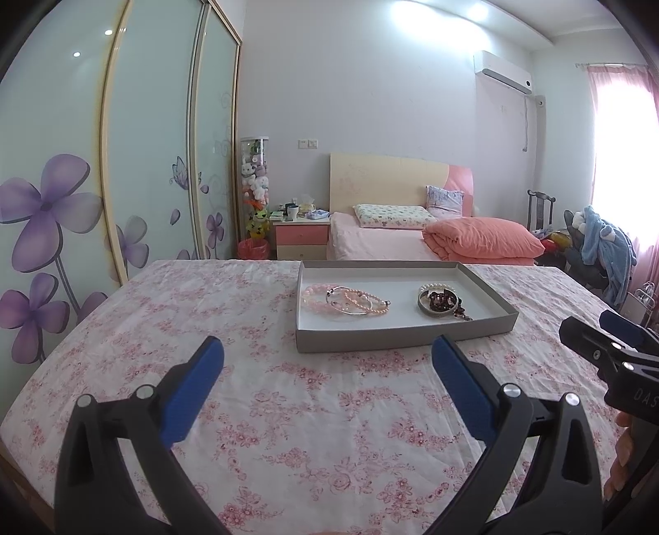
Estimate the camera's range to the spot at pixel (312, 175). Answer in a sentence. The range from the camera to the spot at pixel (312, 175) is 2.22 metres.
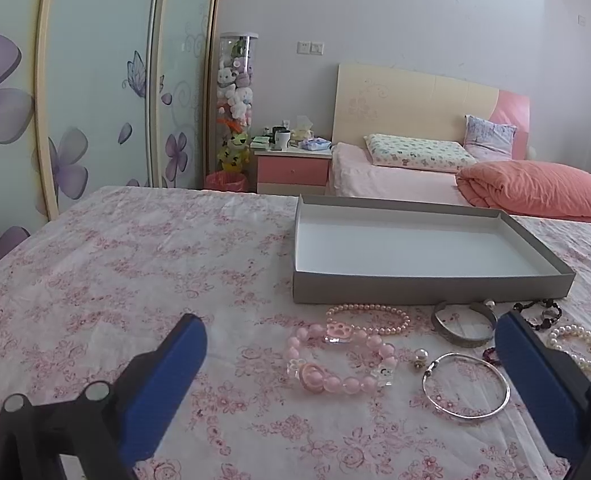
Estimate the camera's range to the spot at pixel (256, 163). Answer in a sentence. The range from the camera to the spot at pixel (256, 163) is 2.15 metres.
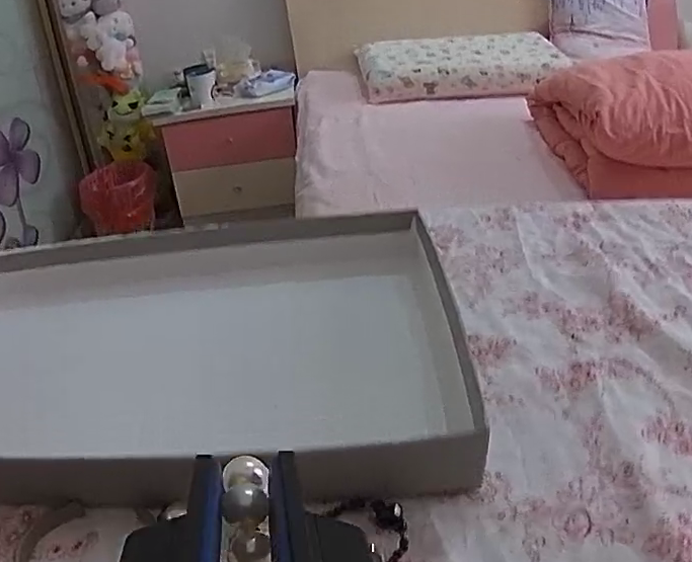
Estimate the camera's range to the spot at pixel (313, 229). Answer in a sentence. The range from the camera to the spot at pixel (313, 229) is 0.41 metres.
